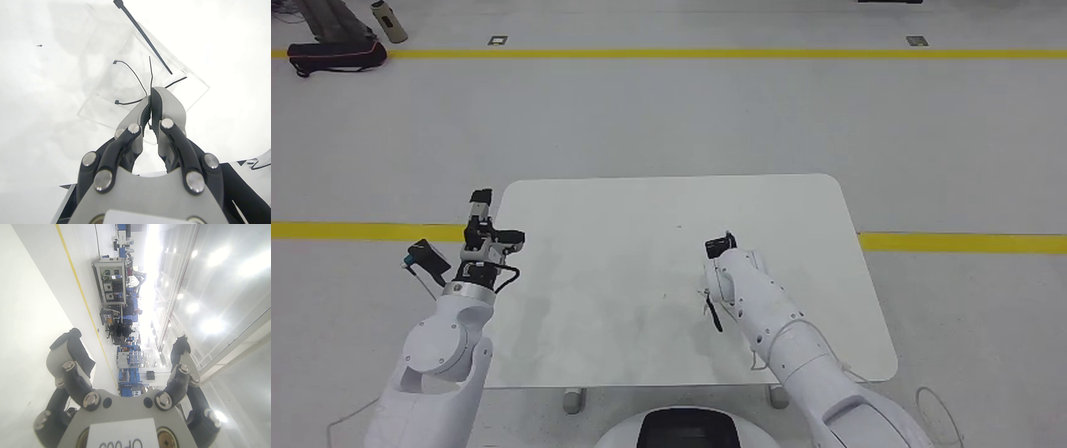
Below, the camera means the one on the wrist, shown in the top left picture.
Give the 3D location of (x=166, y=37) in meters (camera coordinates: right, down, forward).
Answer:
(0.034, -0.082, 0.119)

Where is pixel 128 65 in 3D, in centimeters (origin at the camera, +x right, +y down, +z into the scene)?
(-0.7, -5.5, 13.5)

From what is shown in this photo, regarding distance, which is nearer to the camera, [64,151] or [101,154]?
[101,154]

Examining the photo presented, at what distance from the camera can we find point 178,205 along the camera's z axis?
5.5 cm

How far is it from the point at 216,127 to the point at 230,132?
4.0cm

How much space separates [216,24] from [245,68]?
0.08m

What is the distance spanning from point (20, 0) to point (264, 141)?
453mm

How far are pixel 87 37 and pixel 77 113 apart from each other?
94 mm

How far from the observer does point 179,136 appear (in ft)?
0.25

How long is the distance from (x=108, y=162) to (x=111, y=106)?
4.04 inches

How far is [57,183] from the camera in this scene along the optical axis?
0.816ft

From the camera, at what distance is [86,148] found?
0.683ft

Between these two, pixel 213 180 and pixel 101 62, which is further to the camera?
pixel 101 62

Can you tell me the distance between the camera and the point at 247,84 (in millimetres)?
164

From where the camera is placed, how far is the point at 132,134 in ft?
0.28

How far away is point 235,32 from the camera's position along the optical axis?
0.12 meters

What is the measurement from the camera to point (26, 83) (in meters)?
0.14

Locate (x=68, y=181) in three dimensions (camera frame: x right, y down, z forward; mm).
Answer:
(-114, 118, 250)

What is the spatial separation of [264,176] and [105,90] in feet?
11.51

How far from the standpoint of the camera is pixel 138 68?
138 mm

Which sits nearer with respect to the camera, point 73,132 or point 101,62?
point 101,62

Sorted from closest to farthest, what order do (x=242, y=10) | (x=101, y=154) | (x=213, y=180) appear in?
(x=213, y=180) < (x=101, y=154) < (x=242, y=10)

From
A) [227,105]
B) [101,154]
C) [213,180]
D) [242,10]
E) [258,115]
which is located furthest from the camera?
[258,115]
